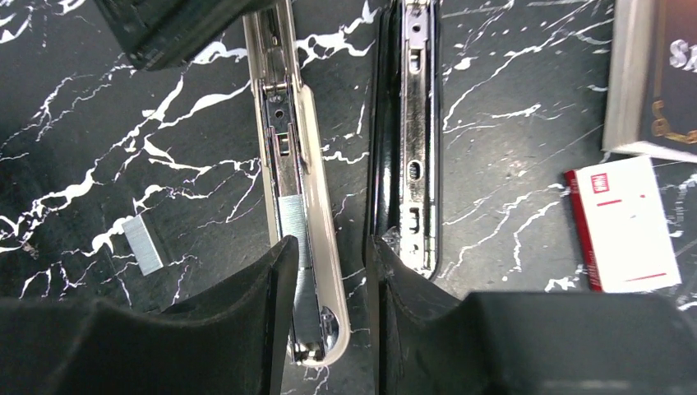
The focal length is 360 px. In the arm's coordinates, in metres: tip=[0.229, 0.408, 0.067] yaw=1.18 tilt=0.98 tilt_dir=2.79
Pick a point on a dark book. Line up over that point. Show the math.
Dark book: pixel (652, 95)
Where the gripper would land: (338, 241)
Gap right in the picture ≈ 0.157 m
Gap up in the picture ≈ 0.071 m
Picture right, in the arm's axes = (cos(yaw), sin(yaw)) = (cos(1.18), sin(1.18)) = (0.381, 0.925)
Picture up, in the arm's axes = (-sin(yaw), cos(yaw)) = (-0.925, 0.381)
Move = gap right · picture right + gap up · picture up = 0.157 · (0.381, 0.925) + 0.071 · (-0.925, 0.381) = (-0.006, 0.172) m
Goal = tip + move = (0.229, 0.408) + (-0.006, 0.172) = (0.223, 0.580) m
Length of the move = √((-0.006)² + 0.172²) = 0.172 m
Already lined up (within 0.02 m)? 0.172 ≥ 0.02, so no
